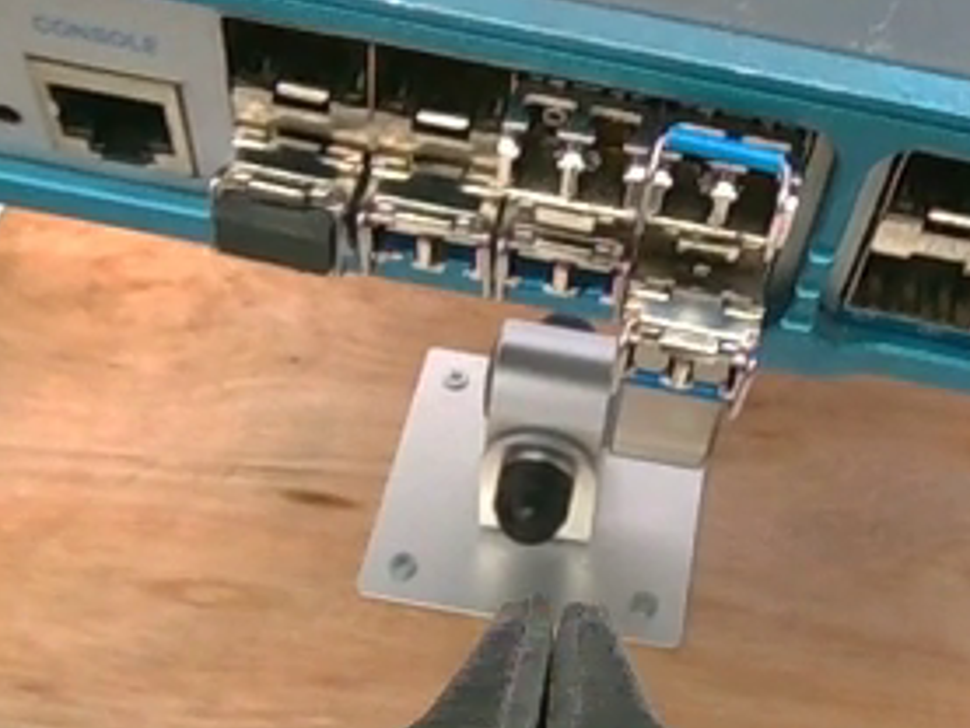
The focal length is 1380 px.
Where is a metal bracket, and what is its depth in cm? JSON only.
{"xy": [534, 400], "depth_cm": 38.8}
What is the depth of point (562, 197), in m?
0.131
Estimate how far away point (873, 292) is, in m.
0.151
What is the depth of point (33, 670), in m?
0.397
